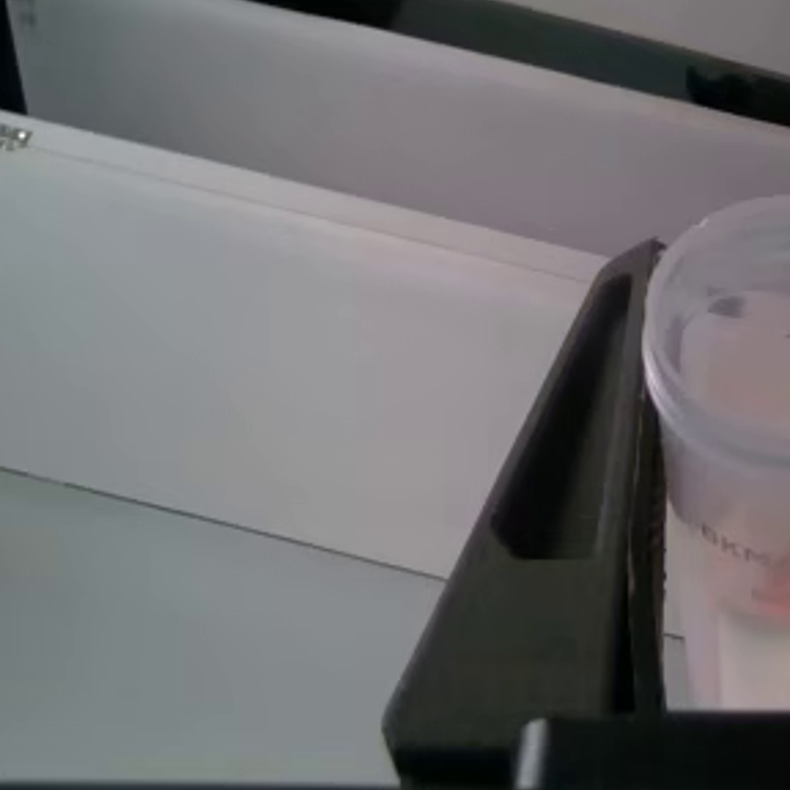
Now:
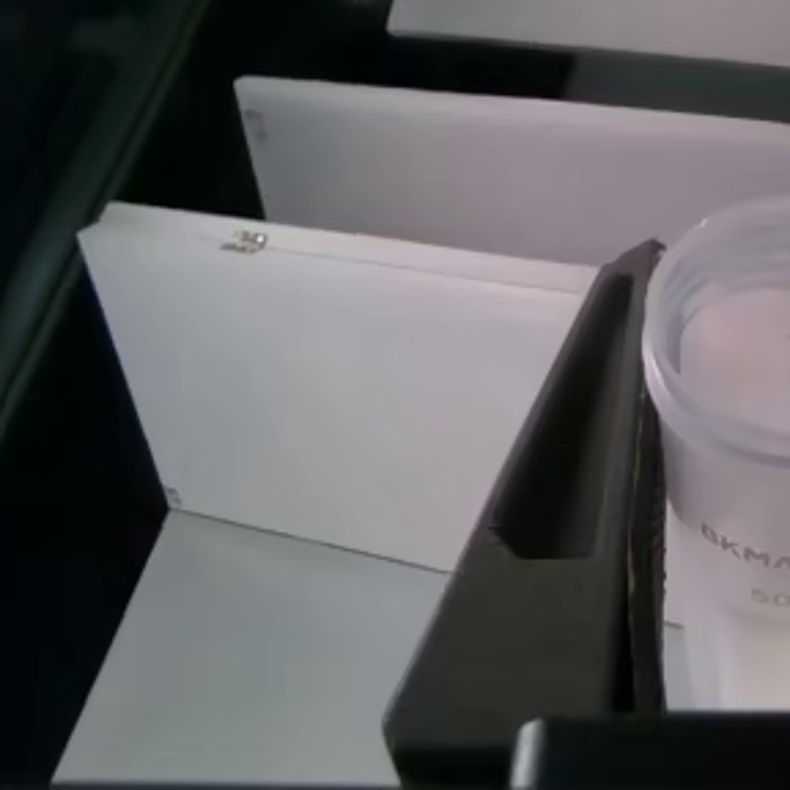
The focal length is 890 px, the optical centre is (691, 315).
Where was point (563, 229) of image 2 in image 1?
[382, 168]
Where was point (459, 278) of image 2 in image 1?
[263, 207]
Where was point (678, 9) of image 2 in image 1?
out of view
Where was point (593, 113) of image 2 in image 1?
[427, 51]
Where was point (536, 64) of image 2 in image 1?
out of view
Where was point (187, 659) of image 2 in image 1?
out of view
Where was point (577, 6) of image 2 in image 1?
out of view
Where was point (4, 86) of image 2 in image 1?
out of view
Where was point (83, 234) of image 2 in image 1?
out of view
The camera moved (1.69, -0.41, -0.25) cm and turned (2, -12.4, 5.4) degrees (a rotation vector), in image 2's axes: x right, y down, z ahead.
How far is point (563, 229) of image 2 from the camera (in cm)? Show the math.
Same point in image 1: (382, 168)
Lens distortion: small
With the camera's turn undone = (382, 168) rotated by (-2, 12.4, -5.4) degrees = (576, 226)
Shift in x = 576 - 563 = 13 px
Pixels from centre = 576 - 691 = -115 px
Depth = (focal length * move right - pixels from centre * move ahead) / shift = (890 * 1.69 - (-115) * (-0.25)) / 13 = (1504.1 - 28.75) / 13 = 1475.35 / 13 = 113.5 cm
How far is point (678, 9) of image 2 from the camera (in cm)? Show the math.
Same point in image 1: out of view, so can't triangulate
Depth: about 147.0 cm
